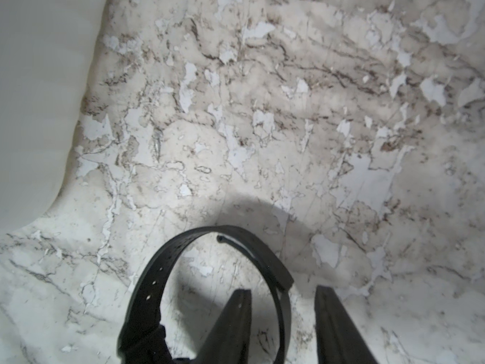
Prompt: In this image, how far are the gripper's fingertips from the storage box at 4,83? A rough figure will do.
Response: 5 inches

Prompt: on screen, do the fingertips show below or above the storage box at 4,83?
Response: Below

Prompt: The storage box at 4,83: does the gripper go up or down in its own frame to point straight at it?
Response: Up

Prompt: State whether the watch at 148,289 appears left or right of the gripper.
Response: Left

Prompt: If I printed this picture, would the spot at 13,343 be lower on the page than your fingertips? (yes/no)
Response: Yes

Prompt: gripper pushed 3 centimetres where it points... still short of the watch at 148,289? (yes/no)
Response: No

